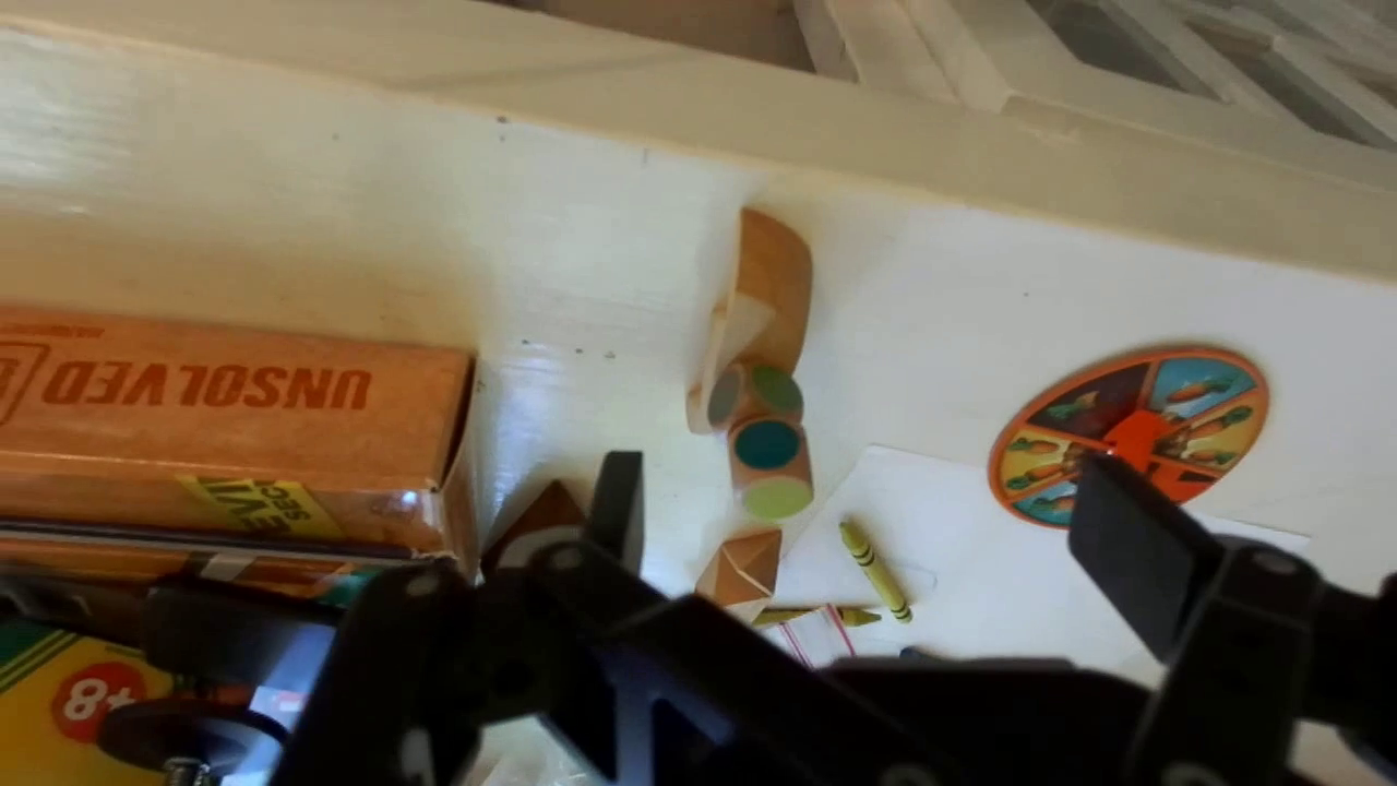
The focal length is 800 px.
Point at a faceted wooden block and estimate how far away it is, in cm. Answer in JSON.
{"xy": [742, 570], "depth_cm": 30.2}
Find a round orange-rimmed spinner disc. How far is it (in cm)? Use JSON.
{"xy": [1222, 382], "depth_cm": 25.8}
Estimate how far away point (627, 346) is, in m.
0.24
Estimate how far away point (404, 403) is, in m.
0.21
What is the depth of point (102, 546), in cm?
20.1
